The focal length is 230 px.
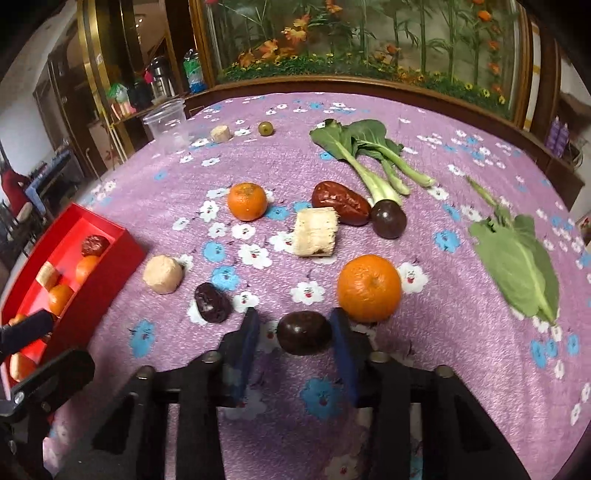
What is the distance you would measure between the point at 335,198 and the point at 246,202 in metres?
0.067

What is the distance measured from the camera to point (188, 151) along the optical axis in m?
0.312

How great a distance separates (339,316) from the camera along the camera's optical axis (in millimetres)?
108

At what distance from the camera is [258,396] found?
102 mm

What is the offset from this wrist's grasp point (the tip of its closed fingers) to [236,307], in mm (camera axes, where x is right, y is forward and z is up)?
(-36, 8, 3)

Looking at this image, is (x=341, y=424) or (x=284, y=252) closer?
(x=341, y=424)

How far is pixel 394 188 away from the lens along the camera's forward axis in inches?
7.67

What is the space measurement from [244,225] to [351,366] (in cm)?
14.4

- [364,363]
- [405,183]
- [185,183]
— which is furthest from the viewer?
[185,183]

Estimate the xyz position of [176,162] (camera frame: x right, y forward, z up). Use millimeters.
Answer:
(-175, 291, 140)

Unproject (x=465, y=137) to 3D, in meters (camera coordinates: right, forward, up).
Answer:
(0.336, 0.298, 0.228)

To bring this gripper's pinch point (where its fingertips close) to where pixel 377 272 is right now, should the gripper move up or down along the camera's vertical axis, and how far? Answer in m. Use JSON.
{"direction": "up", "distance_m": 0.028}

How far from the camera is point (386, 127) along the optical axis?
0.314 metres

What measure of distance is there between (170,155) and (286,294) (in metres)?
0.330

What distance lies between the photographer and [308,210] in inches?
5.73

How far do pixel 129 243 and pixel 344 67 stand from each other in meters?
1.240

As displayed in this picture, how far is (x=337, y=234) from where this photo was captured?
0.548 feet

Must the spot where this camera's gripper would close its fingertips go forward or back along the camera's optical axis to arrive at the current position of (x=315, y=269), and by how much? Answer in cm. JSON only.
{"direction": "forward", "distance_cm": 1.9}

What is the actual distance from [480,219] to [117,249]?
334 millimetres

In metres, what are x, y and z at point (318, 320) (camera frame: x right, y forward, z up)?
(0.013, 0.109, -0.032)

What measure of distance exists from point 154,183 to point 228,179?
0.122 meters

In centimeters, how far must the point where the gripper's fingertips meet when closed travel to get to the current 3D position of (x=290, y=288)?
2.0

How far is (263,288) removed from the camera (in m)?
0.143

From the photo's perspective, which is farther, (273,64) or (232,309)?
(273,64)

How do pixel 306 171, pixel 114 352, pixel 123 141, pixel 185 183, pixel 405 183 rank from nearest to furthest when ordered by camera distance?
pixel 114 352 → pixel 405 183 → pixel 306 171 → pixel 185 183 → pixel 123 141

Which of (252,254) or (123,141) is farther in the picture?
(123,141)

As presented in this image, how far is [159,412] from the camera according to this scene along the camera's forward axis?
0.174 feet
